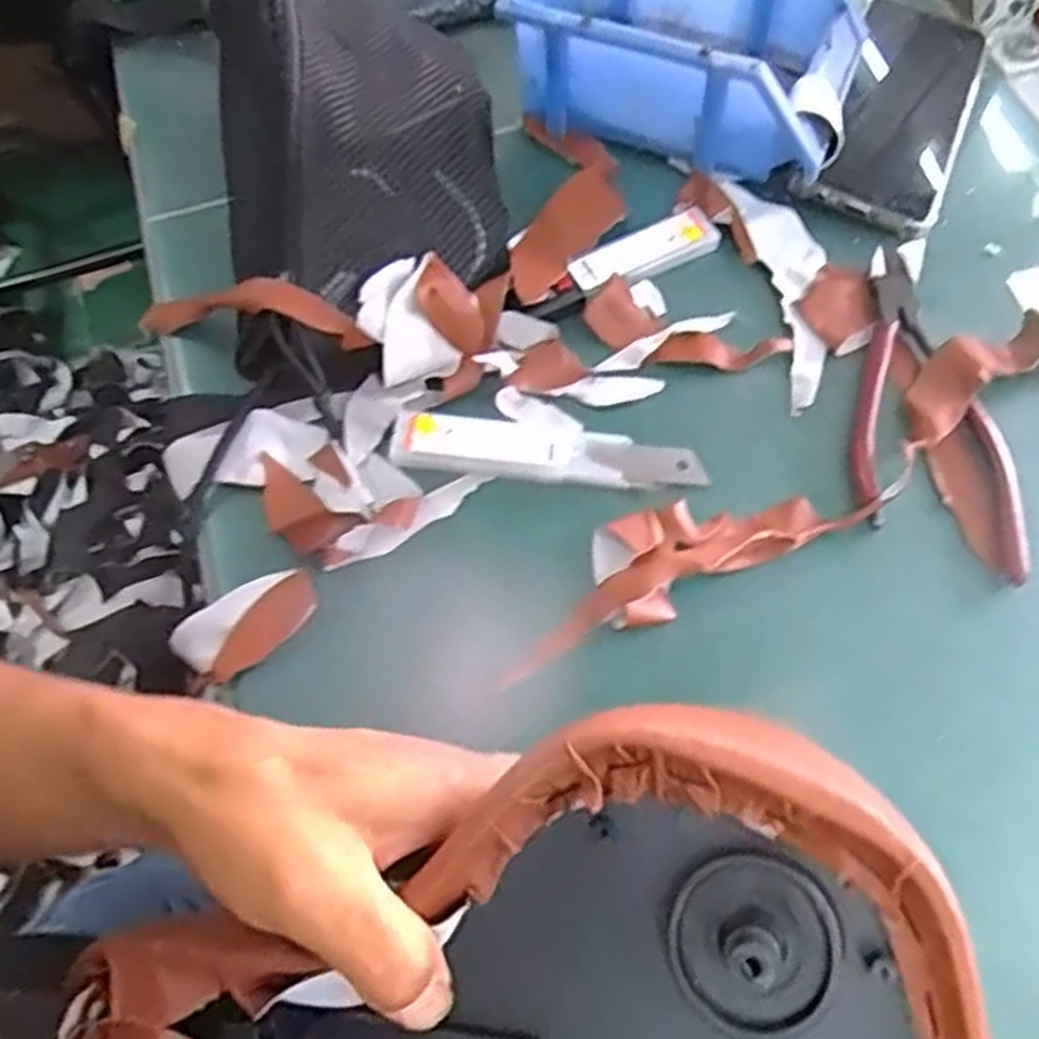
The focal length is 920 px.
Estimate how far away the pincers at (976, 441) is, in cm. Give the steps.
Edges: (867, 281), (1029, 573)
True size ~ 15.4 cm
Size in pixels = sqrt((1029 - 867)**2 + (573 - 281)**2) = 334 px
Distance = focal length * true size / size in pixels = 920 * 15.4 / 334 = 42.4 cm
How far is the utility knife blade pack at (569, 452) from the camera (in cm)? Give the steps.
Edges: (393, 435), (705, 471)
True size ~ 14.1 cm
Size in pixels = sqrt((705 - 393)**2 + (471 - 435)**2) = 314 px
Distance = focal length * true size / size in pixels = 920 * 14.1 / 314 = 41.3 cm
